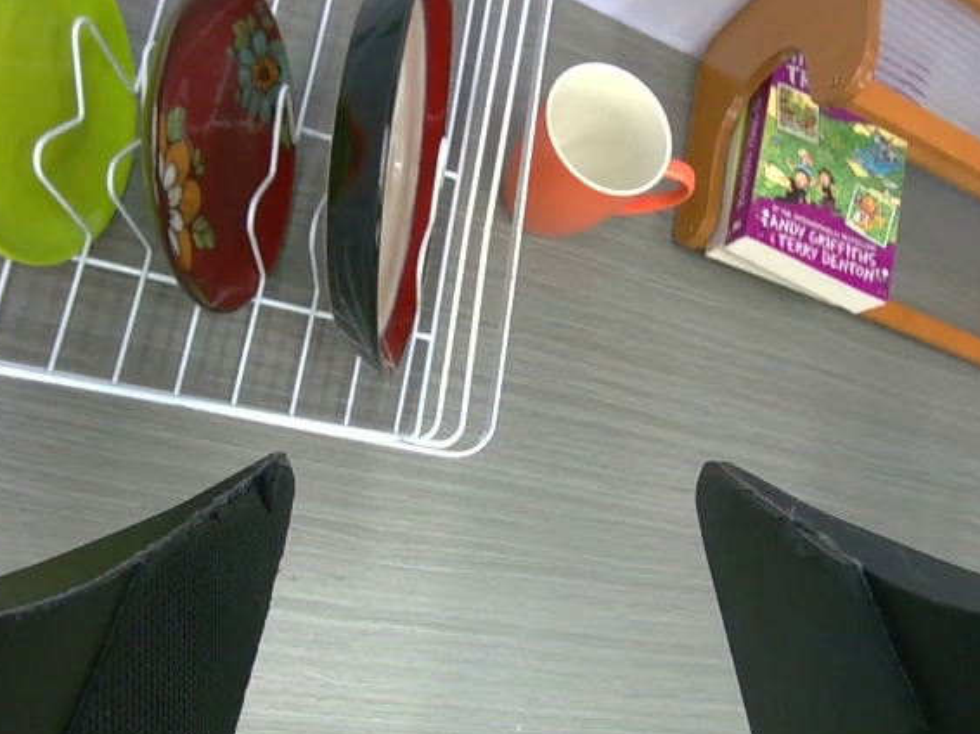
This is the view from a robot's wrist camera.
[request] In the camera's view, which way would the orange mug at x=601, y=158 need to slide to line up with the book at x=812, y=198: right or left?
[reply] Right.
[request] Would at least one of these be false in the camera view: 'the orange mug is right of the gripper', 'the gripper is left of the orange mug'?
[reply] No.
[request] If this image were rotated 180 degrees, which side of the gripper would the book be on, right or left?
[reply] Left.
